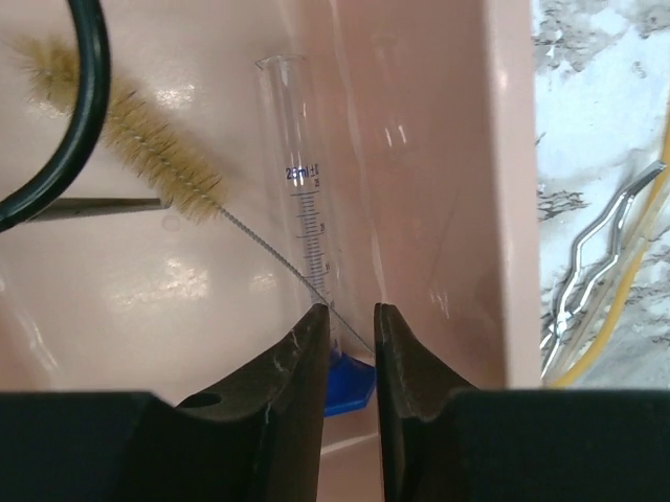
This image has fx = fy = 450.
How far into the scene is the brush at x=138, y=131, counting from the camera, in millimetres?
211
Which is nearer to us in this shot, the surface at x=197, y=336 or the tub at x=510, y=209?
tub at x=510, y=209
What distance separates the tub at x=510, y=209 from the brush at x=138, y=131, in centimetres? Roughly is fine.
17
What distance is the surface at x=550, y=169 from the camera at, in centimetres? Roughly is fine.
26
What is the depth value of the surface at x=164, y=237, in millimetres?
229
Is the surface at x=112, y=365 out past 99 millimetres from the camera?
yes
